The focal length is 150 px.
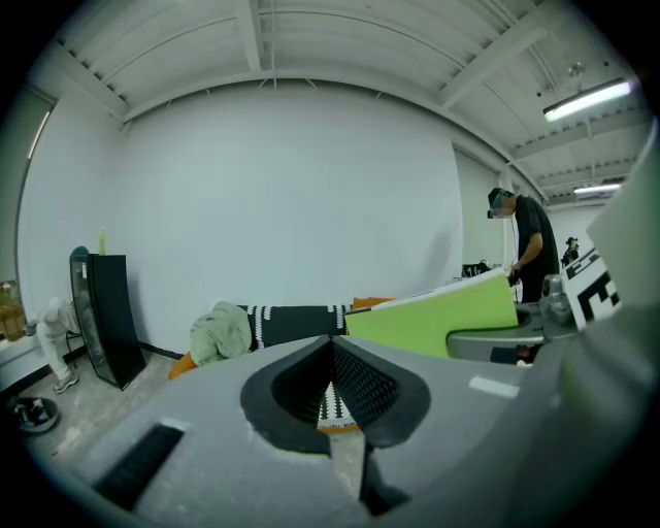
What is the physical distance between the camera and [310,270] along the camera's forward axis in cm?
113.0

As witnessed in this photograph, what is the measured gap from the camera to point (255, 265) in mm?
1069

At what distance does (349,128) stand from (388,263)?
1.246 metres

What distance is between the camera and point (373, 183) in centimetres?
118.0

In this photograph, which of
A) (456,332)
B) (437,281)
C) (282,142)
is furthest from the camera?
(437,281)

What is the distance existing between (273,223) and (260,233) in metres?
0.124

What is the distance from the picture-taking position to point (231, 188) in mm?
1014

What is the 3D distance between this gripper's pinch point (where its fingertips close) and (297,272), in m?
1.039

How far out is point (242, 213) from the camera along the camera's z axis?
1.039 m

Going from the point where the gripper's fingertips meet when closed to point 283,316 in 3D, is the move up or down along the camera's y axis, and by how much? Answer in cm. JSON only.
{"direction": "down", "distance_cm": 33.4}

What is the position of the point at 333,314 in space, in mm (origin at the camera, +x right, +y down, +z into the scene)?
(16, 382, 1114)

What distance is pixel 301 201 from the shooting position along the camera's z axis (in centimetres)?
110.0

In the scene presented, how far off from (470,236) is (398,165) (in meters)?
1.200

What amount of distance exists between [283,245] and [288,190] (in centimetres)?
42.3

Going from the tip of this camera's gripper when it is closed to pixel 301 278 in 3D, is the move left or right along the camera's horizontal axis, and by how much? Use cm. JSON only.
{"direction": "left", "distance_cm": 22.6}

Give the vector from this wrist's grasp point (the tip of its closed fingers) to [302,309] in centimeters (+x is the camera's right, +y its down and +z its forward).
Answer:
(-21.8, 29.5, 99.0)

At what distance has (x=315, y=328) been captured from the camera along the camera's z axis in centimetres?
106.5

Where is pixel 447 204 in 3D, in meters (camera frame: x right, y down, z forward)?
(1.172, -0.586, 1.314)

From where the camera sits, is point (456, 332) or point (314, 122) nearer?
point (456, 332)

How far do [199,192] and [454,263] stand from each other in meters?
2.423

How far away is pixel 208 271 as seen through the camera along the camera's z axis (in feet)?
3.332

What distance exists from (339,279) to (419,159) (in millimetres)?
1400

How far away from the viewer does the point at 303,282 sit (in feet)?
3.692

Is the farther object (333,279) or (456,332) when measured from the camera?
(333,279)

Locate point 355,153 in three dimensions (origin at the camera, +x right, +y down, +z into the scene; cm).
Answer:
(20.1, -92.1, 114.7)

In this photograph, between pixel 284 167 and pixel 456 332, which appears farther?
pixel 284 167

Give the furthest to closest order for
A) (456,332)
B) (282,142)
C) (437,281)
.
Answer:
(437,281) → (282,142) → (456,332)
